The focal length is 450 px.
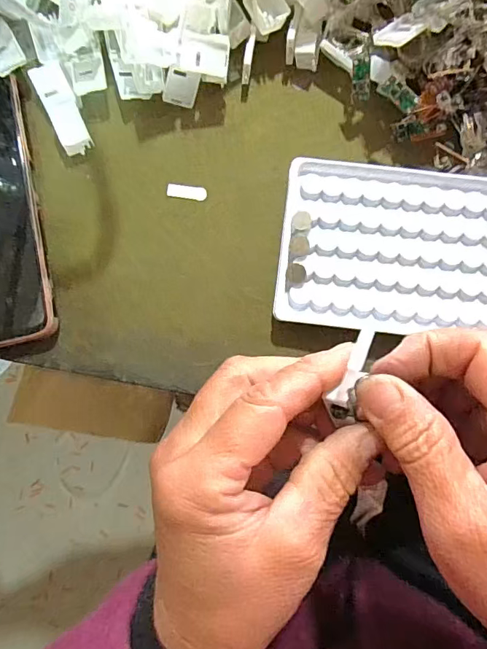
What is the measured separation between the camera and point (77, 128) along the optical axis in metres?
0.269

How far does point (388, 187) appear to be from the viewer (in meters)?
0.258

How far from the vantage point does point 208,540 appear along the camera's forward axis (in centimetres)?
16.2

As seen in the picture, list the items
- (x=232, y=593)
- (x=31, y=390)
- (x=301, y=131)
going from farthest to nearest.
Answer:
(x=31, y=390)
(x=301, y=131)
(x=232, y=593)

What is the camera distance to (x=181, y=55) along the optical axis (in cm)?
25.5

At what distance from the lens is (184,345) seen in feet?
0.857

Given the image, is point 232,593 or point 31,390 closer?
point 232,593

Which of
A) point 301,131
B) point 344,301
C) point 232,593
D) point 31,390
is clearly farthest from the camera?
point 31,390

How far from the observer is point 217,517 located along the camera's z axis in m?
0.163

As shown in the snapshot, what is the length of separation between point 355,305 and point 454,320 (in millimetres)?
54

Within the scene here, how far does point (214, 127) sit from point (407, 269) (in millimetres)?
145

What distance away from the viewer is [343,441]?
0.188 m

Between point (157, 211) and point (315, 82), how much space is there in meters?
0.128

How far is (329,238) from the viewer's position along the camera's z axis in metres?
0.256

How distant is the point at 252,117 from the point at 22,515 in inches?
38.61

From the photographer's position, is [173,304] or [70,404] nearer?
[173,304]

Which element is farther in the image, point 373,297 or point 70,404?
point 70,404

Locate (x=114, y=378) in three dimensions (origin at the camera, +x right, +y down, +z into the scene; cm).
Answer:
(-7.3, 3.1, 26.0)

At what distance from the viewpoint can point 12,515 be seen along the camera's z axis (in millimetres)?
954

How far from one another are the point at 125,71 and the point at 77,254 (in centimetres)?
11.5

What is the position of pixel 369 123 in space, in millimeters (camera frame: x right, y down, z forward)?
(78, -124, 281)

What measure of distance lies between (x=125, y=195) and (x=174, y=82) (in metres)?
0.072

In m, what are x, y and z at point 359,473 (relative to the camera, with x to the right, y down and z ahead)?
(0.048, 0.061, 0.187)
